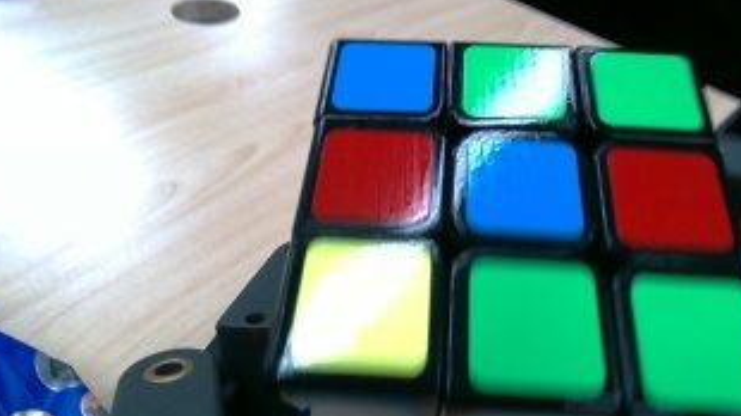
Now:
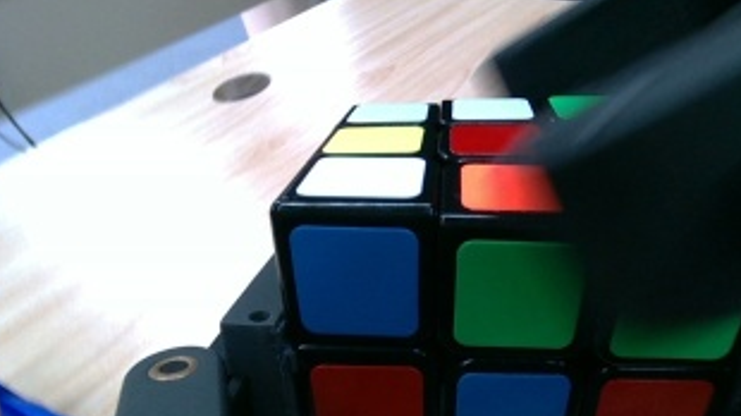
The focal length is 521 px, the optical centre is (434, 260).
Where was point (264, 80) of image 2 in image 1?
[231, 9]
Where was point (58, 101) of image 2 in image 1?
out of view
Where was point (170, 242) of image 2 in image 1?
[117, 162]
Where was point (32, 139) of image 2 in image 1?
out of view
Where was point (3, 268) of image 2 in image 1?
out of view
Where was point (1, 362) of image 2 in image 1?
out of view
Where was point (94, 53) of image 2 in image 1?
out of view
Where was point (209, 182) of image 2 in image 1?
[165, 106]
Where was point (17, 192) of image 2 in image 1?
out of view
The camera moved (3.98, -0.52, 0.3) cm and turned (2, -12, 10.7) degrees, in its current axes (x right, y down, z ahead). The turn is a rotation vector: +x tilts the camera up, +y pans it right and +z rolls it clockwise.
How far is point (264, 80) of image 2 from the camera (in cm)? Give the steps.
In image 1: (231, 9)
Lens distortion: small
Corrected for the turn = (231, 9) rotated by (-2, 12, -10.7) degrees = (313, 75)
Parallax in x = 313 - 264 = 49 px
Pixels from centre = 313 - 434 = -121 px
Depth = (focal length * move right - pixels from centre * move ahead) / parallax = (521 * 3.98 - (-121) * 0.3) / 49 = (2073.58 - (-36.3)) / 49 = 2109.88 / 49 = 43.1 cm
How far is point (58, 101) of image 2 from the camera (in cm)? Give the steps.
In image 1: out of view, so can't triangulate
Estimated depth ≈ 135.7 cm
